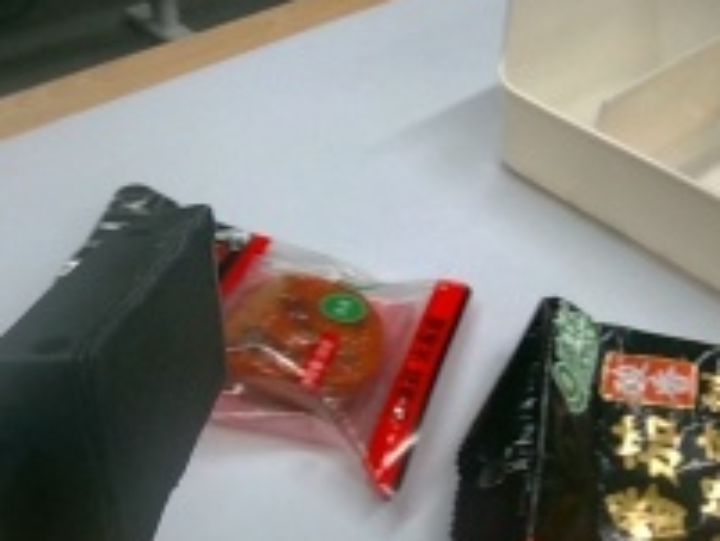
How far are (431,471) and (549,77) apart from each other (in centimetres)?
23.2

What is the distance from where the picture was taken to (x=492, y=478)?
236 millimetres

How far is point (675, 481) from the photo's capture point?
0.240m

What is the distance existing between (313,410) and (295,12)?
38.0 cm

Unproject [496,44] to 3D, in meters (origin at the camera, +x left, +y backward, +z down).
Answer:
(-0.091, -0.512, -0.149)

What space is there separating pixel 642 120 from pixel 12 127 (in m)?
0.337

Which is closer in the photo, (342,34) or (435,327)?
(435,327)

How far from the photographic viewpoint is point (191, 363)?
0.275 feet

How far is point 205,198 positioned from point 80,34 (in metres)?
1.783

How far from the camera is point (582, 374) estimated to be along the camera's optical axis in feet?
0.861

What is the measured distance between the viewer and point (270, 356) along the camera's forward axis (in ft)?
0.894

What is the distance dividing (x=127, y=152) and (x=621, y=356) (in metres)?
0.266

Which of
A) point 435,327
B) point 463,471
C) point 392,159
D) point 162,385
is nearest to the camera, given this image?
point 162,385

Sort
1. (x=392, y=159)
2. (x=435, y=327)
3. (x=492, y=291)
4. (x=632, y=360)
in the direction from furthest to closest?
1. (x=392, y=159)
2. (x=492, y=291)
3. (x=435, y=327)
4. (x=632, y=360)

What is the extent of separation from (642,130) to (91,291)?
0.348 m

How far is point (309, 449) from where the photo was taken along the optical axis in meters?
0.270

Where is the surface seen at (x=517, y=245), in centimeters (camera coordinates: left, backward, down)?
(-7.3, -35.4, -1.1)

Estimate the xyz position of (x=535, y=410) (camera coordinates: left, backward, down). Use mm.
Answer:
(-57, -246, 45)

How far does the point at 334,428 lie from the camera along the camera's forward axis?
0.262 m

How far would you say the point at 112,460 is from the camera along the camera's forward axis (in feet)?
0.225

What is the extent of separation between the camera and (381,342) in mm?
287

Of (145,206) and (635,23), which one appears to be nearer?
(145,206)

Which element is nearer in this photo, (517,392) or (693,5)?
(517,392)
